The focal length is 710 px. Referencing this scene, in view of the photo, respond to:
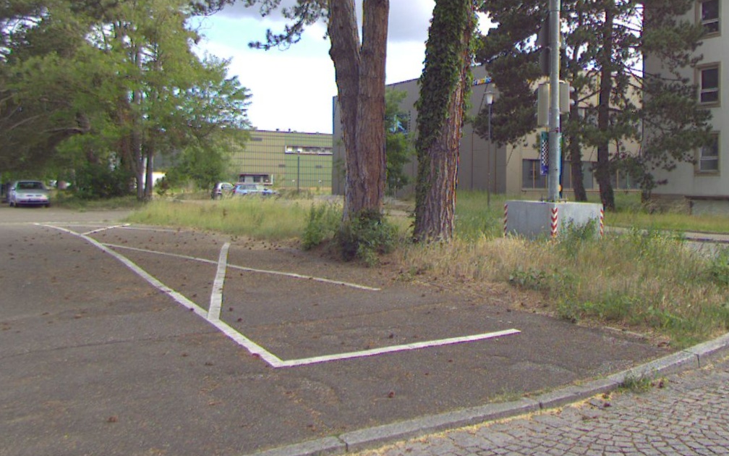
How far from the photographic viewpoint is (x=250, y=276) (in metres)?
9.67

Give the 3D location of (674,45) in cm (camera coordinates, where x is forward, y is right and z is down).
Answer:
(3801, 1706, -956)

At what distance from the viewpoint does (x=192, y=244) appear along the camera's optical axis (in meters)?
13.0

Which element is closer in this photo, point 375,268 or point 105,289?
point 105,289

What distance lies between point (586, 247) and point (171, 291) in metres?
6.52

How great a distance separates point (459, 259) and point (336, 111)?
397 centimetres

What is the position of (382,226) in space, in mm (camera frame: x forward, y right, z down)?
(13345, 345, -27)

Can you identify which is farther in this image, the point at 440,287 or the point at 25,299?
the point at 440,287

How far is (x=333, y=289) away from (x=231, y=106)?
32.7 meters

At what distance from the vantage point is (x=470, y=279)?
929cm

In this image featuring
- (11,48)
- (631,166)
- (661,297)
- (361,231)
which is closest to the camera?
(661,297)

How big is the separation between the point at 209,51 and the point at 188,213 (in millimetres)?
20106

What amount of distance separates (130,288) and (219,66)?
102ft

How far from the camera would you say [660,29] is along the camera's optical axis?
31400 millimetres

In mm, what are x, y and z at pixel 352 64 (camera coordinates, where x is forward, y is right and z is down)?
(12615, -207, -2829)

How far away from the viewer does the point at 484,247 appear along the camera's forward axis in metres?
12.1

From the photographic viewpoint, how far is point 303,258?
11.4 meters

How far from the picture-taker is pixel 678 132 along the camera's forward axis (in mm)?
32152

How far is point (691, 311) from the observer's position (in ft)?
23.6

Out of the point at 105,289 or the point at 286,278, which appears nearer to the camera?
the point at 105,289

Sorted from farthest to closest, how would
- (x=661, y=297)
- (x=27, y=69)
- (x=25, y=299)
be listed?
(x=27, y=69), (x=25, y=299), (x=661, y=297)

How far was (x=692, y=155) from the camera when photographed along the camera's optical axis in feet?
123

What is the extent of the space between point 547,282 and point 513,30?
31091mm
